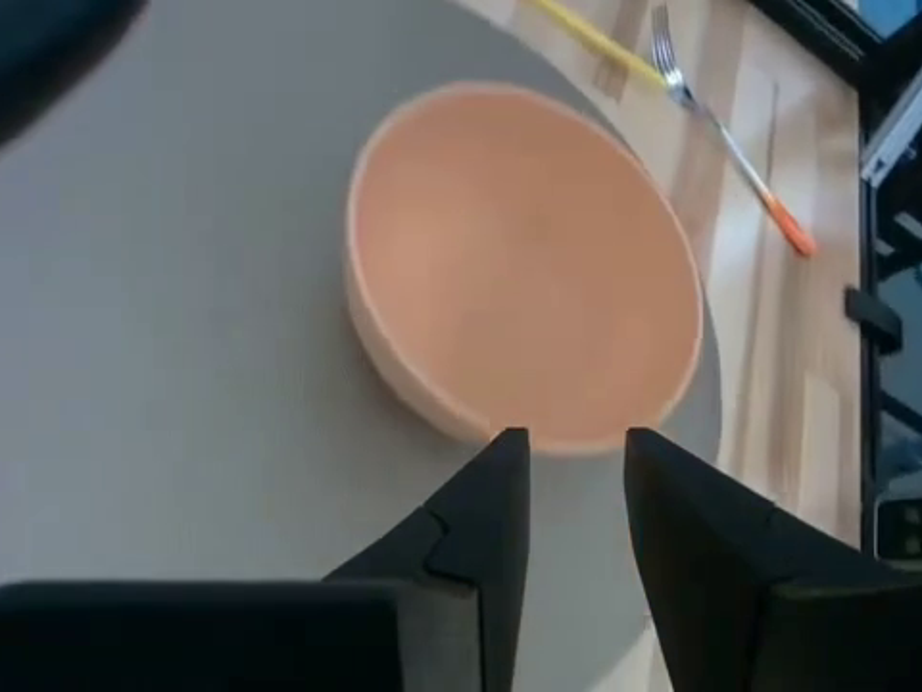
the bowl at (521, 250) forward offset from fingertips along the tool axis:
197 mm.
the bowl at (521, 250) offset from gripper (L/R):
Left by 13 mm.
